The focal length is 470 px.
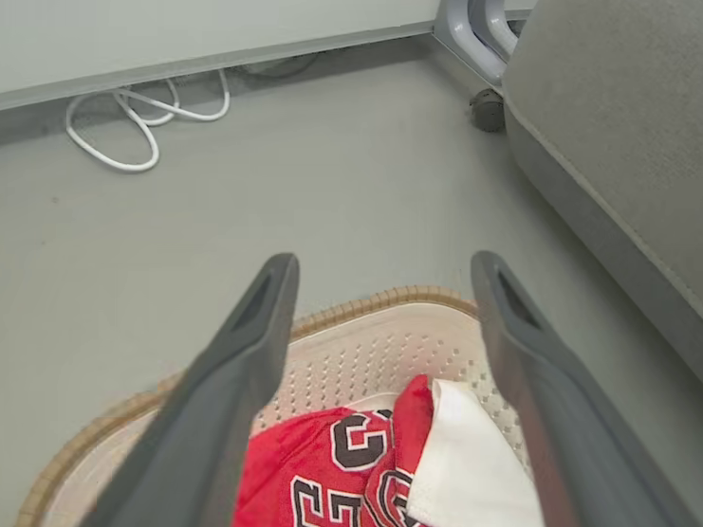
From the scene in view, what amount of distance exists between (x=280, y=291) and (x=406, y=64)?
71.0 centimetres

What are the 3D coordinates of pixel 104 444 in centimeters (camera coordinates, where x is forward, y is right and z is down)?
(25.1, -12.4, 9.1)

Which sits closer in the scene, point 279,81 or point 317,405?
point 317,405

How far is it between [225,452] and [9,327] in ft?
1.51

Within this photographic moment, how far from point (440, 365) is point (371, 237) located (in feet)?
0.69

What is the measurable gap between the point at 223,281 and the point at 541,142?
14.11 inches

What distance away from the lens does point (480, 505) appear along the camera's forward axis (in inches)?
11.88

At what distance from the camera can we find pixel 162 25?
0.50 meters

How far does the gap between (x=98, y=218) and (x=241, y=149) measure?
17.6 cm

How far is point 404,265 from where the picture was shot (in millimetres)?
506

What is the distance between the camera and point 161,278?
1.549ft

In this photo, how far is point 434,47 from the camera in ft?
2.48

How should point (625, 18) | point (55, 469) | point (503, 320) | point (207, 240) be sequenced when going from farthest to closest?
point (207, 240)
point (625, 18)
point (55, 469)
point (503, 320)

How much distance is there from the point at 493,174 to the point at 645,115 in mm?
255

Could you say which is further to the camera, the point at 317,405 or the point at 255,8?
the point at 255,8

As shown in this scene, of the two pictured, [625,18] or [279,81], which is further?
[279,81]

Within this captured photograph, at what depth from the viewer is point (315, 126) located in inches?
24.34

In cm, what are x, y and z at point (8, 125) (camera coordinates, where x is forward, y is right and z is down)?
(56.8, -40.5, -16.4)

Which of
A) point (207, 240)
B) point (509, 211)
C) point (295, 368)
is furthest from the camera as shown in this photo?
point (509, 211)

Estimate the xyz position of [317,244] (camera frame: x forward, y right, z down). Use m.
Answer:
(0.512, -0.036, -0.022)

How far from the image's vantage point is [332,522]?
0.34 m

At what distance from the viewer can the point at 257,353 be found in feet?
0.27

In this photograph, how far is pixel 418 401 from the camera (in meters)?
0.35
